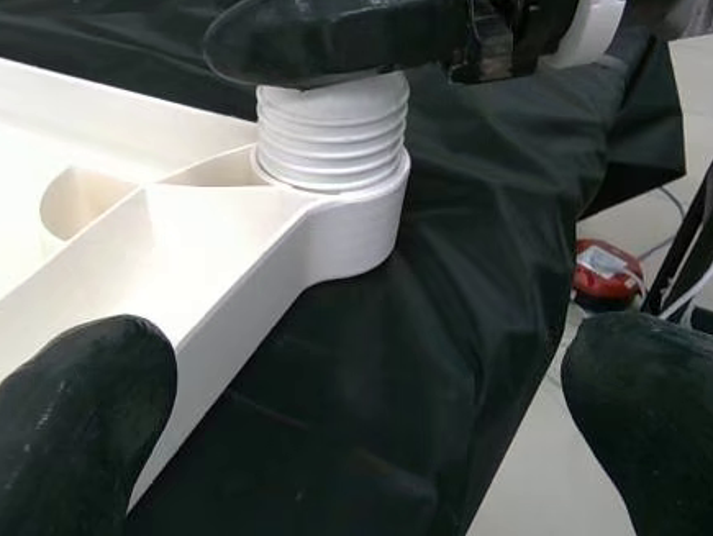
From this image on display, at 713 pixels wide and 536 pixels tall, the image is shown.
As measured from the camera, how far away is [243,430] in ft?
0.612

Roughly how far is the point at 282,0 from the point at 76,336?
0.118 meters

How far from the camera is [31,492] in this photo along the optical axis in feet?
0.190

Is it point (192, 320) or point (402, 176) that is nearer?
point (192, 320)

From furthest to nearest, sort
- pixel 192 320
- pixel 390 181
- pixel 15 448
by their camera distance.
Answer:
pixel 390 181, pixel 192 320, pixel 15 448

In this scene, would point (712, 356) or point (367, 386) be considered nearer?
point (712, 356)

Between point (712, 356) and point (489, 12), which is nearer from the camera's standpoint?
point (712, 356)

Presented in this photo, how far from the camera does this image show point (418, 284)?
0.249 metres

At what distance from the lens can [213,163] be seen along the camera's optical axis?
24.1 cm

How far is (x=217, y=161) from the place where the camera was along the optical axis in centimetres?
24.1

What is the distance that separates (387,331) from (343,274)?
0.092 ft

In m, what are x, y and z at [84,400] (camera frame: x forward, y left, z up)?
(0.071, 0.030, -0.015)

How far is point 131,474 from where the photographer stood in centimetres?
7.9

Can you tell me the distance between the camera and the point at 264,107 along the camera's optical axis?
217 millimetres

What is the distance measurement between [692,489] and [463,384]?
14.0 cm

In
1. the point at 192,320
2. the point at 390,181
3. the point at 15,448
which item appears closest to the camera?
the point at 15,448

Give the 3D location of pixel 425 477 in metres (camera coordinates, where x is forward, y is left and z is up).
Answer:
(0.180, -0.019, -0.057)

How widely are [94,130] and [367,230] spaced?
12.6 cm

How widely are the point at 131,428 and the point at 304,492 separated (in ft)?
0.337

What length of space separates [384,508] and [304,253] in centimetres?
8.8

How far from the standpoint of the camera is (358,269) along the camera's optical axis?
0.791ft

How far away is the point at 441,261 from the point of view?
26.3 centimetres

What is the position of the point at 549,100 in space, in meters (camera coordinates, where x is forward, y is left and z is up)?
(0.383, -0.107, 0.093)
